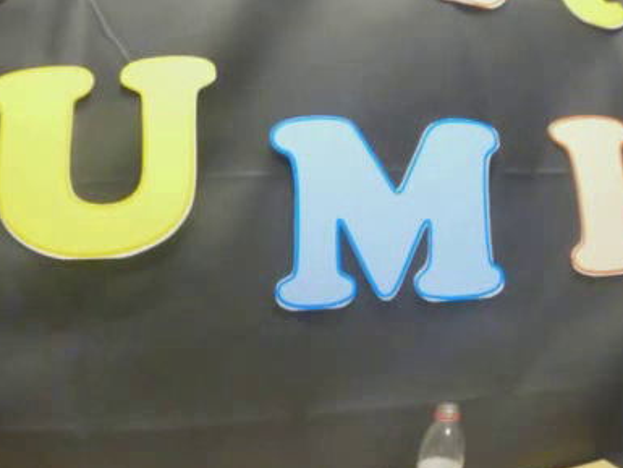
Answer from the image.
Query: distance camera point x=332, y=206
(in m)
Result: Looks like 0.746 metres.
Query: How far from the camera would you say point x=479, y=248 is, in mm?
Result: 779 millimetres, roughly.
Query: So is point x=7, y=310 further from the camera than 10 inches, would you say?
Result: Yes
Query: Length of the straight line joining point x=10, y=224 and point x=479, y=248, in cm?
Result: Straight line: 71.1 centimetres.
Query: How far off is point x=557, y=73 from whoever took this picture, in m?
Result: About 0.831 metres.
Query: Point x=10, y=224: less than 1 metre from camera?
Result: Yes
